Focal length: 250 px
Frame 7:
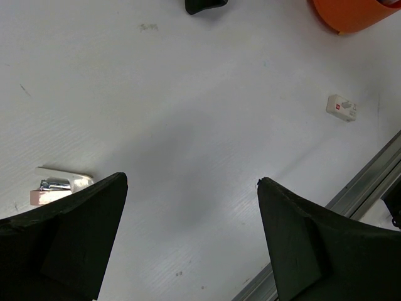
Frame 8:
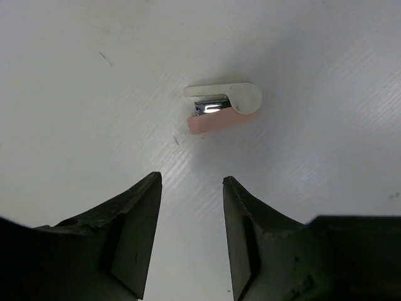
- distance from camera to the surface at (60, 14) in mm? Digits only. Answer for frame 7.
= 304
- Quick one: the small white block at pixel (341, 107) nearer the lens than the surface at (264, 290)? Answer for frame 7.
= No.
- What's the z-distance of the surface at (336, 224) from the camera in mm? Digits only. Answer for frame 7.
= 75
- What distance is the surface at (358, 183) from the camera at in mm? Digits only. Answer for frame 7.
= 448
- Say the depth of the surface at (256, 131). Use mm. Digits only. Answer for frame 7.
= 382
